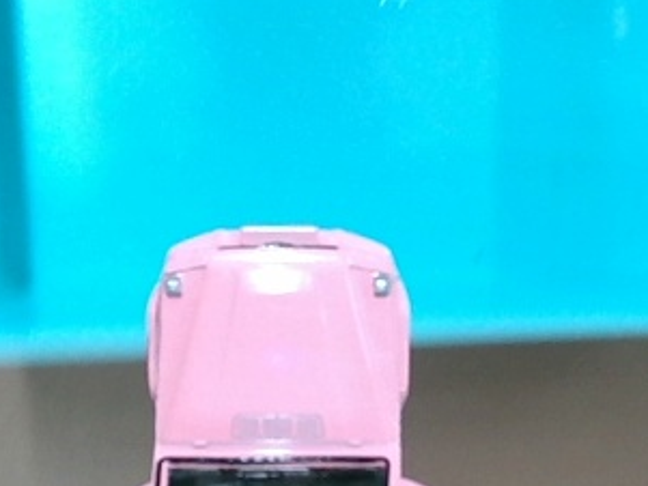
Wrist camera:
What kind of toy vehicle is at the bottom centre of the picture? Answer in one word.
Jeep
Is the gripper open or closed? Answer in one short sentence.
No gripper fingers can be seen, so it isn't possible to tell.
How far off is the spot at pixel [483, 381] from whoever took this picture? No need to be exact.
35 cm
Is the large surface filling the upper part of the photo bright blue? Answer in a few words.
Yes, it's bright blue.
